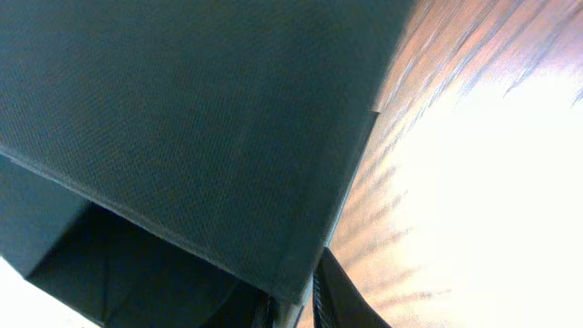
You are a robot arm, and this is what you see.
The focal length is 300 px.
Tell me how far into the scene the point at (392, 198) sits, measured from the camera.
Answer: 143 mm.
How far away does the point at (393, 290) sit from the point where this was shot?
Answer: 179 mm.
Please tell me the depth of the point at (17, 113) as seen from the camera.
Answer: 103 mm.
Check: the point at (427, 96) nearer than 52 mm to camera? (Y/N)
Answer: N.
